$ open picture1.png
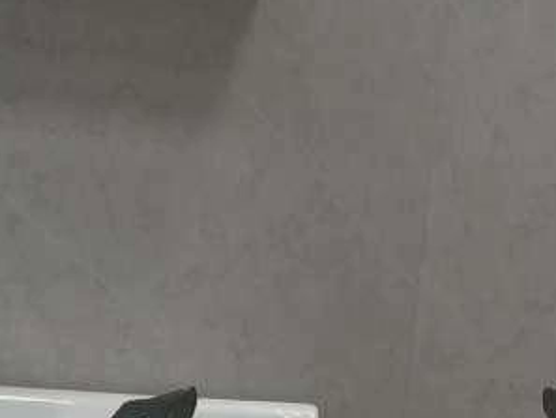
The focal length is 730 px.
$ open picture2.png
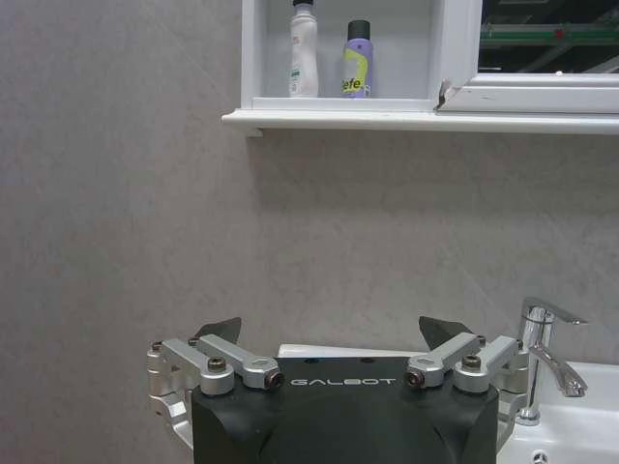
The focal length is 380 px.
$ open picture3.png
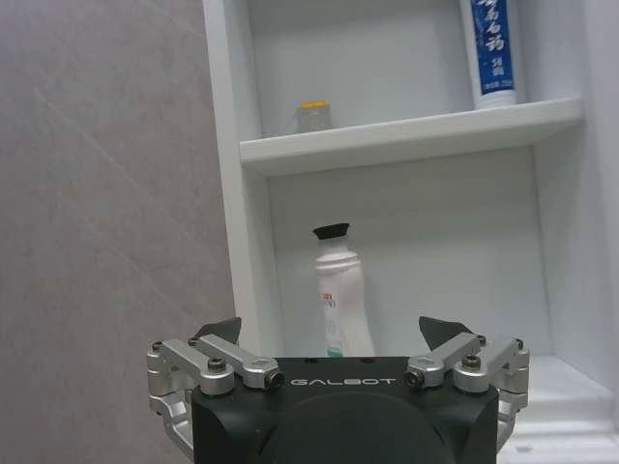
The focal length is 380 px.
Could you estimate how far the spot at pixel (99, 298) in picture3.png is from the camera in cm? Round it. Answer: The camera is separated from the spot at pixel (99, 298) in picture3.png by 42 cm.
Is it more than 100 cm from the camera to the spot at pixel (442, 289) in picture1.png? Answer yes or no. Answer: no
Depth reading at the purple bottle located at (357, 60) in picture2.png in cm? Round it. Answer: The distance between the lens and the purple bottle located at (357, 60) in picture2.png is 54 cm.
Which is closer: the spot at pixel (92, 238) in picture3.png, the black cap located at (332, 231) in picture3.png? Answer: Looking at the spot at pixel (92, 238) in picture3.png and the black cap located at (332, 231) in picture3.png, what sits nearer the lens is the black cap located at (332, 231) in picture3.png.
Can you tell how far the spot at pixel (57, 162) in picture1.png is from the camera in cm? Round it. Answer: The spot at pixel (57, 162) in picture1.png is at a depth of 62 cm.
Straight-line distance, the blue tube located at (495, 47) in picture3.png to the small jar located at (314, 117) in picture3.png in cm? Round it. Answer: The real-world distance between the blue tube located at (495, 47) in picture3.png and the small jar located at (314, 117) in picture3.png is approximately 17 cm.
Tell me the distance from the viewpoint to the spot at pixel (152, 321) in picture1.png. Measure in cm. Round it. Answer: From where the picture was taken, the spot at pixel (152, 321) in picture1.png is about 64 cm away.
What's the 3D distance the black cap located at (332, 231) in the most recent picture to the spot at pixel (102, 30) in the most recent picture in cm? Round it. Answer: A straight line from the black cap located at (332, 231) in the most recent picture to the spot at pixel (102, 30) in the most recent picture would be 34 cm long.
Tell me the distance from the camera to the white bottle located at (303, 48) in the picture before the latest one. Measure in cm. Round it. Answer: The camera is separated from the white bottle located at (303, 48) in the picture before the latest one by 54 cm.
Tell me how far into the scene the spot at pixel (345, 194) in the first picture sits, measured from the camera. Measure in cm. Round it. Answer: The camera sees the spot at pixel (345, 194) in the first picture at a depth of 63 cm.
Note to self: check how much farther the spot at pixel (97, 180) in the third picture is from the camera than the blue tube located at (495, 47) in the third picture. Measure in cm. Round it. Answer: Compared with the blue tube located at (495, 47) in the third picture, the spot at pixel (97, 180) in the third picture is farther from the lens by 8 cm.
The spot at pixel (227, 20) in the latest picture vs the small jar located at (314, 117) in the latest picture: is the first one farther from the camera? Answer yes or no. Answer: no
